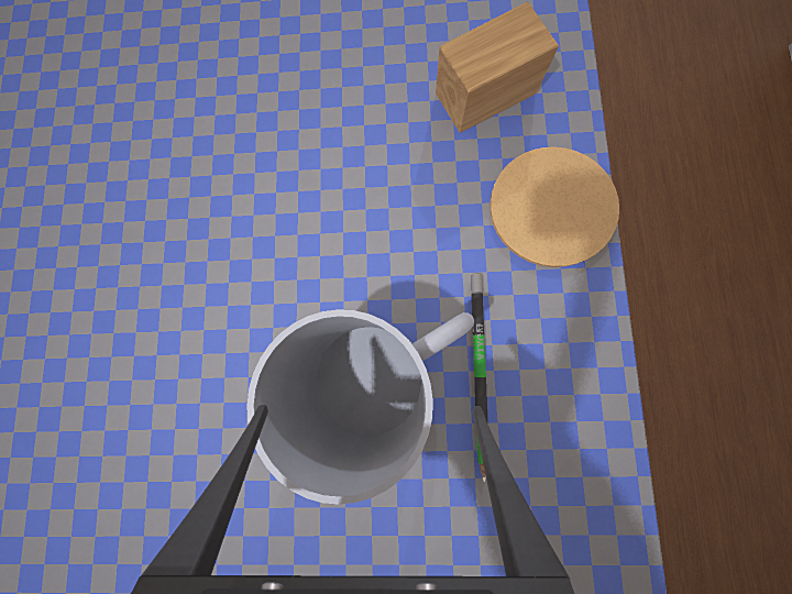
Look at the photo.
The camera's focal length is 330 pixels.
Along the tool axis, the mug sits beyond the tool tip by 0.07 meters.
Moving straight along its axis, the tool tip reaches the level of the block after 0.19 meters.
Only counting the approach direction, the coaster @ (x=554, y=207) is forward of the fingertip plane by 0.16 meters.
Along the tool axis, the pen sits beyond the tool tip by 0.09 meters.
In the pointing direction, the distance still to close between the jaws and pixel (x=277, y=493) is 0.03 meters.
